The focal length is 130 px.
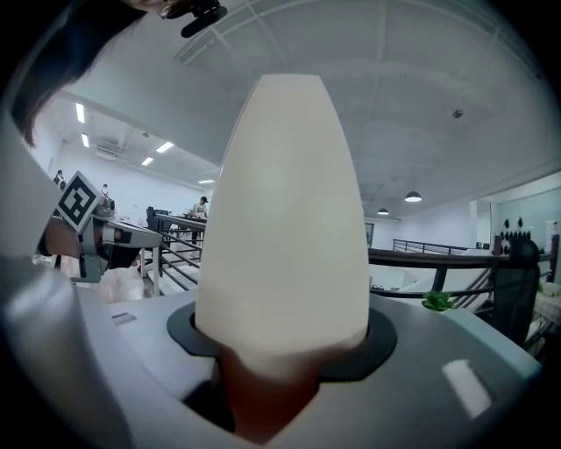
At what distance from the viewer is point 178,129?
1.578 m

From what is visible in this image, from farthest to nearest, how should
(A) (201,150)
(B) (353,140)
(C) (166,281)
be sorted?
(B) (353,140) → (A) (201,150) → (C) (166,281)

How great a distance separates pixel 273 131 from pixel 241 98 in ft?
10.182

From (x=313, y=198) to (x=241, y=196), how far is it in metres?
0.035

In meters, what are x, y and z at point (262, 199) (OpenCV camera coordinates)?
(-0.009, -0.010, 0.062)

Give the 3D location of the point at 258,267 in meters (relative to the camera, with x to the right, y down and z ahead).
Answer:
(-0.010, 0.021, 0.056)

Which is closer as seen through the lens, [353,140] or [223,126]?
[223,126]

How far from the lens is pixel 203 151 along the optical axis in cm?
207.9

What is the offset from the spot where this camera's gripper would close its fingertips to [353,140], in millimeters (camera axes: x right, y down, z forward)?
(1872, -2061, 2709)

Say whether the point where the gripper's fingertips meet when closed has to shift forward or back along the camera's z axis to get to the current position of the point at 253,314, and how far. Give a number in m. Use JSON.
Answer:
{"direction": "back", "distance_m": 0.055}

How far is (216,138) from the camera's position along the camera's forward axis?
7.123 feet

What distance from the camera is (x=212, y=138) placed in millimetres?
2105

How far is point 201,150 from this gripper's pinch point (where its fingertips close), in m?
2.743

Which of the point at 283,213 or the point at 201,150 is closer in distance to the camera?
the point at 283,213

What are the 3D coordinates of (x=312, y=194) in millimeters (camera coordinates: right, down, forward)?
(15, -12, 61)

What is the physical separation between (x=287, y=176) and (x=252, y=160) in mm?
21

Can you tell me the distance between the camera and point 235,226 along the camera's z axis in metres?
0.061

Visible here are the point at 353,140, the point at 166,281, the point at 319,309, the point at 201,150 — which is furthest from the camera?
the point at 353,140

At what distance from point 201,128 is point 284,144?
2.770 metres

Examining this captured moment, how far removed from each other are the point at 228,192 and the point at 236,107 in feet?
10.500

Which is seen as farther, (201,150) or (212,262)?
(201,150)

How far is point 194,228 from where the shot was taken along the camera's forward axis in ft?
3.669

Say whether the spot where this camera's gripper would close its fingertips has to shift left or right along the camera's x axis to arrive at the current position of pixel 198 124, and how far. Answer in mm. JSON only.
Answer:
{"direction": "left", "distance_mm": 1427}

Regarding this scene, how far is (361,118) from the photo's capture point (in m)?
2.123

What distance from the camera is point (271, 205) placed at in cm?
6.1

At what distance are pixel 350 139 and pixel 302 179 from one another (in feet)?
12.587

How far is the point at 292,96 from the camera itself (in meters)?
0.079
